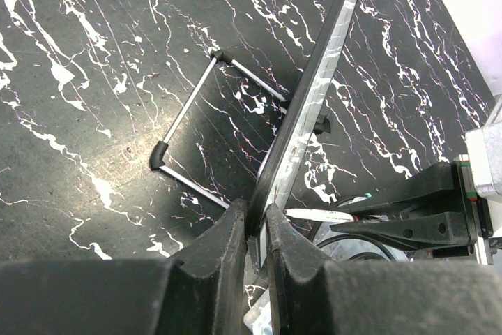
The camera's distance to the white marker at pixel [321, 216] comes out to 289 millimetres.
To reach the white marker at pixel [321, 216], the hand has to go right.
